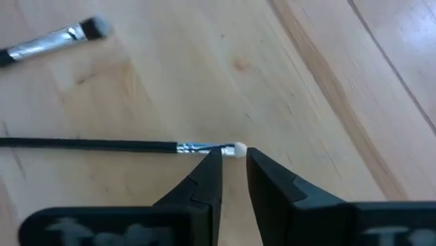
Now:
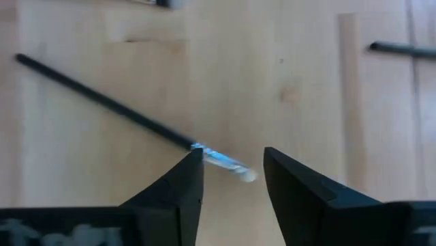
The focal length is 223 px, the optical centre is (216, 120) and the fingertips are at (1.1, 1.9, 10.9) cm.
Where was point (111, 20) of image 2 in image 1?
[58, 72]
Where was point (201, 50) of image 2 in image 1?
[147, 59]
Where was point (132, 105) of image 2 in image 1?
[106, 137]
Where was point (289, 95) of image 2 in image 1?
[243, 61]
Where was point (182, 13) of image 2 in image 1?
[116, 36]
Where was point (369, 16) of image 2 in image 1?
out of view
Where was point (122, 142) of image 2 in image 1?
[106, 170]
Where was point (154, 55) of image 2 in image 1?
[107, 84]
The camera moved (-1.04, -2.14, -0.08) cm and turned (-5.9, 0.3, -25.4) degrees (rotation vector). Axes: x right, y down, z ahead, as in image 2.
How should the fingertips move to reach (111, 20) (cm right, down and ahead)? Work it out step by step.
Match in image 1: (58, 72)
Lens distortion: small
Corrected for the turn = (58, 72) rotated by (5.9, -0.3, 25.4) degrees = (92, -20)
Parallax in y = -20 - 20 = -40 px
Pixels from centre = -20 - 120 = -140 px
Depth = (focal length * move down - pixels from centre * move ahead) / parallax = (223 * (-2.14) - (-140) * (-0.08)) / (-40) = (-477.22 - 11.2) / (-40) = -488.42 / (-40) = 12.2 cm
Right of the camera = (x - centre x) * depth / focal length = (111 - 216) * 12.2 / 223 = -5.7 cm
Down from the camera = (y - centre y) * depth / focal length = (20 - 120) * 12.2 / 223 = -5.5 cm
Offset = (right, down, depth) - fingertips = (-5.7, -5.5, 12.2) - (1.1, 1.9, 10.9) = (-6.8, -7.4, 1.3) cm
Between the fingers? no
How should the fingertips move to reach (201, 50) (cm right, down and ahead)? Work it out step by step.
Match in image 1: (147, 59)
Lens distortion: small
Corrected for the turn = (147, 59) rotated by (5.9, -0.3, 25.4) degrees = (182, 9)
Parallax in y = 9 - 50 = -41 px
Pixels from centre = 9 - 120 = -111 px
Depth = (focal length * move down - pixels from centre * move ahead) / parallax = (223 * (-2.14) - (-111) * (-0.08)) / (-41) = (-477.22 - 8.88) / (-41) = -486.1 / (-41) = 11.9 cm
Right of the camera = (x - centre x) * depth / focal length = (201 - 216) * 11.9 / 223 = -0.8 cm
Down from the camera = (y - centre y) * depth / focal length = (50 - 120) * 11.9 / 223 = -3.7 cm
Offset = (right, down, depth) - fingertips = (-0.8, -3.7, 11.9) - (1.1, 1.9, 10.9) = (-1.9, -5.6, 1.0) cm
Between the fingers? no
